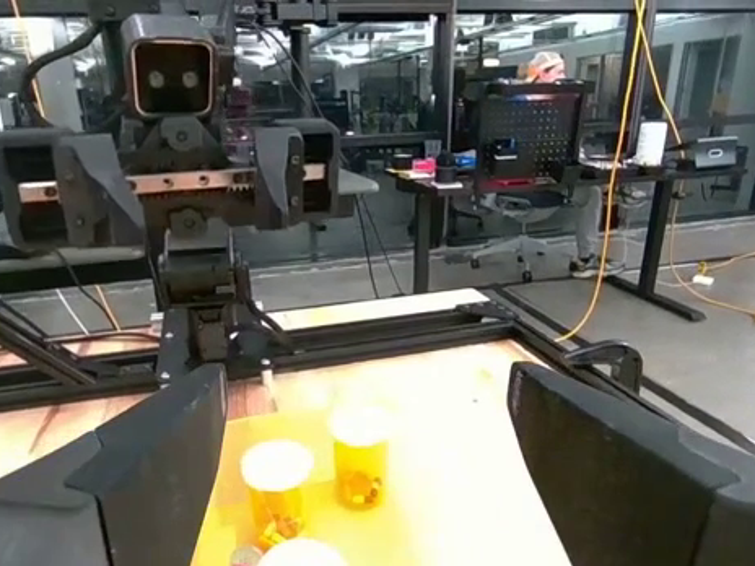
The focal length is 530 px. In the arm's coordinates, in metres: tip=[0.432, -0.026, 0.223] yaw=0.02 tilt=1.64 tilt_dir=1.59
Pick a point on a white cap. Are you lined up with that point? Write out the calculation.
White cap: at (301, 561)
Where the gripper would land if lowered straight down: below the picture
Gap right in the picture ~ -0.026 m
Gap up in the picture ~ 0.110 m
Picture right, in the arm's axes = (cos(yaw), sin(yaw)) = (cos(0.02), sin(0.02)) = (1.000, 0.020)
Picture up, in the arm's axes = (-sin(yaw), cos(yaw)) = (-0.020, 1.000)
Move = gap right * picture right + gap up * picture up = -0.026 * (1.000, 0.020) + 0.110 * (-0.020, 1.000) = (-0.028, 0.109) m
Target = tip + move = (0.432, -0.026) + (-0.028, 0.109) = (0.404, 0.083) m
Length of the move = sqrt((-0.028)**2 + 0.109**2) = 0.113 m
Lined up (within 0.02 m)? 0.113 >= 0.02, so no
